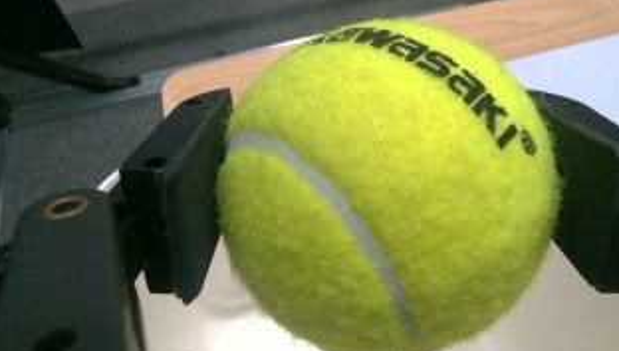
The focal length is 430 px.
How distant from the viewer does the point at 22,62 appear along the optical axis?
3.713 feet

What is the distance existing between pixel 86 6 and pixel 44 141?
542 mm

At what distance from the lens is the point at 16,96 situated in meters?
1.295

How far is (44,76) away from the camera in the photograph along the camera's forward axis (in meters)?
1.176

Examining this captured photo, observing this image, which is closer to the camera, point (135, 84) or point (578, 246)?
point (578, 246)

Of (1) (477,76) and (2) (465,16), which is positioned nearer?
(1) (477,76)

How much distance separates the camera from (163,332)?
0.268 m

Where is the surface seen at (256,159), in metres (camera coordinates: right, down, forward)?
(-0.007, -0.002, 0.064)

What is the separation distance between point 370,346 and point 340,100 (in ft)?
0.127

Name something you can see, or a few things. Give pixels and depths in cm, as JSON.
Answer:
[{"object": "ball", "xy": [389, 187], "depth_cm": 5.4}]

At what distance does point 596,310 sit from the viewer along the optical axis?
0.827 feet

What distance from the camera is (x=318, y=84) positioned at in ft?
0.197

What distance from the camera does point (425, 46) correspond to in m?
0.060

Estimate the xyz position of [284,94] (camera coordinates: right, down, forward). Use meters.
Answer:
(-0.003, -0.012, 0.063)

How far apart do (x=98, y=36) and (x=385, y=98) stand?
156.9 centimetres

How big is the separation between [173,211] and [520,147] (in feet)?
0.187

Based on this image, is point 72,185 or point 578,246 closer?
point 578,246

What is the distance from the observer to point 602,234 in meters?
0.075
